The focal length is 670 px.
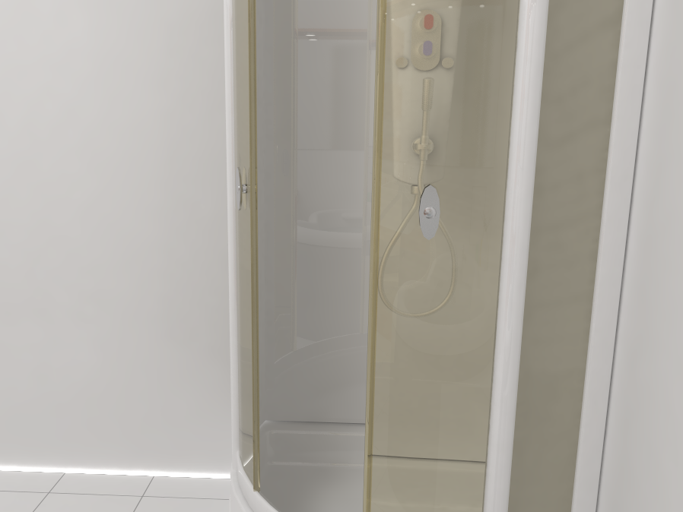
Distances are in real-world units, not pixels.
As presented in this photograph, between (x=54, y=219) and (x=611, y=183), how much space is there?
1.78 meters

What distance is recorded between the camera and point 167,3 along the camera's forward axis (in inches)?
84.1

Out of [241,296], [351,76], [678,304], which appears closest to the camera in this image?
[678,304]

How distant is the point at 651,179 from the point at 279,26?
4.20 feet

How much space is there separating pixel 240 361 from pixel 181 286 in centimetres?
55

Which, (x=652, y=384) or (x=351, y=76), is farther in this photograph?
(x=351, y=76)

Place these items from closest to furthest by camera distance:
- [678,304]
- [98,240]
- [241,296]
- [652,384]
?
[678,304]
[652,384]
[241,296]
[98,240]

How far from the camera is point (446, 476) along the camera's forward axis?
146 cm

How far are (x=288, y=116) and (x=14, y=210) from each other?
998mm

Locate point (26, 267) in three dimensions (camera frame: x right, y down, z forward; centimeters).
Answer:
(-110, 4, 232)

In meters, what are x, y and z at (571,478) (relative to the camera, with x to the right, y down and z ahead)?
(0.50, 0.49, 1.47)

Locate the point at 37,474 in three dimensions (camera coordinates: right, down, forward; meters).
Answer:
(-1.12, 0.81, 2.45)

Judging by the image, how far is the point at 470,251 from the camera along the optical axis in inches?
53.5

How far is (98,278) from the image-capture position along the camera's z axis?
2323mm

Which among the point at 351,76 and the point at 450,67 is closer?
the point at 450,67

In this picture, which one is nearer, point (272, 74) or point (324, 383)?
point (272, 74)

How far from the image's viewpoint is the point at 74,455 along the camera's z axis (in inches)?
96.9

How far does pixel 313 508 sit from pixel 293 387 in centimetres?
43

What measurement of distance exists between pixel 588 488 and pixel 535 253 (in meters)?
0.55

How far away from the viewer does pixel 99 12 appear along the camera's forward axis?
2.14 meters

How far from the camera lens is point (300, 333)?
2.32 m

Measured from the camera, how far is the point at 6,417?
2437mm

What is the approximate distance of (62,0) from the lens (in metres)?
2.14
